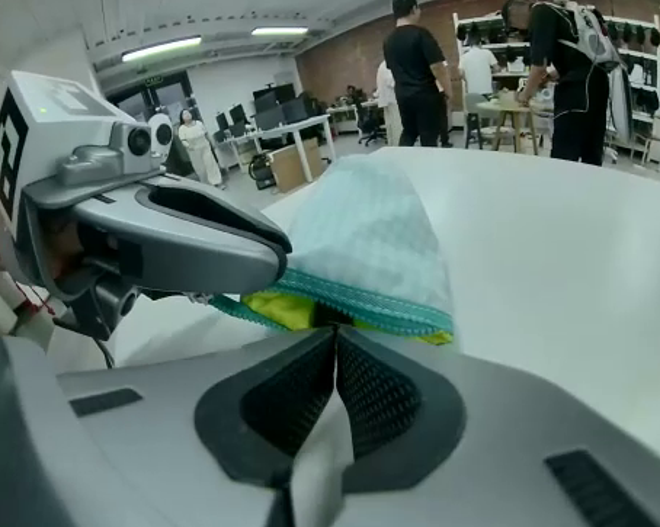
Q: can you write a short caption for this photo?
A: robot grippers working with a piece of fabric on a white table in a busy workspace.
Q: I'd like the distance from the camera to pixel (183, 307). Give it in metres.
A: Looks like 0.21 m.
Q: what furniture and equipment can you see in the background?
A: desks, monitors, shelves, a stool and a small table
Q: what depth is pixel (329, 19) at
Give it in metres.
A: 3.03 m or so.
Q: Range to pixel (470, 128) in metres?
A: Roughly 1.54 m.
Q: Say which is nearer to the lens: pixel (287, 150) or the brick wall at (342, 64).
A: Pixel (287, 150), it seems.
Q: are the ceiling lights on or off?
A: the ceiling lights are on.
